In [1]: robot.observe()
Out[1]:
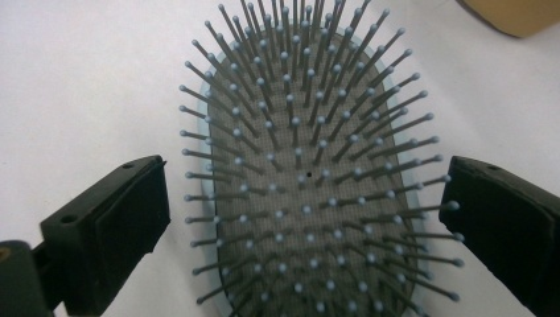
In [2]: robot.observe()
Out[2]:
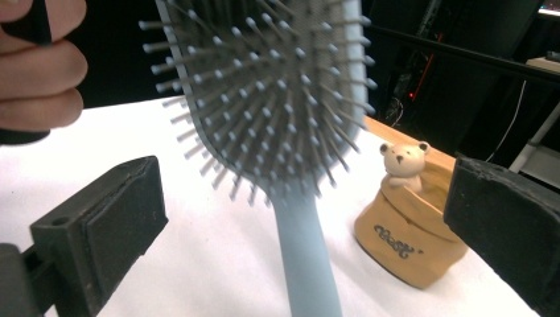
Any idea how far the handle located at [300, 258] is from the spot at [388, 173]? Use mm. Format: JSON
{"result_mm": 115}
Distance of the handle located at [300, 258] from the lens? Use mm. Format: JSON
{"result_mm": 138}
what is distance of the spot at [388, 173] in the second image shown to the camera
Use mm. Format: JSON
{"result_mm": 218}
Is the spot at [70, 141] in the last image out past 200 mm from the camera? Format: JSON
{"result": true}
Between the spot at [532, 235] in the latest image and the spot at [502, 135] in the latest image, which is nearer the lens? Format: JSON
{"result": "spot at [532, 235] in the latest image"}
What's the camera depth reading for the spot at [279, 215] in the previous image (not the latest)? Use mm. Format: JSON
{"result_mm": 79}
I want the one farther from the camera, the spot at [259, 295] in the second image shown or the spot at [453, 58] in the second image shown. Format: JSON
{"result": "spot at [453, 58] in the second image shown"}
